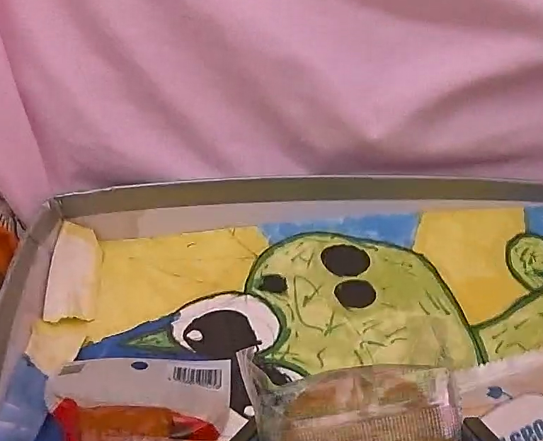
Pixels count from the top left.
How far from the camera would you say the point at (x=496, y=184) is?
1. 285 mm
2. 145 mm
1

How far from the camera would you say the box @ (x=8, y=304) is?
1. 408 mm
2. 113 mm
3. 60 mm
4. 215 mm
4

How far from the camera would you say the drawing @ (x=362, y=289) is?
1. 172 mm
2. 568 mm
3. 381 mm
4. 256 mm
4

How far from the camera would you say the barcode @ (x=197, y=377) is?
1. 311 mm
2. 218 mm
2

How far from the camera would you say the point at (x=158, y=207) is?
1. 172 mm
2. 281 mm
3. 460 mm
2

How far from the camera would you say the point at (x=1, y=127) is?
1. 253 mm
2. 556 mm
1

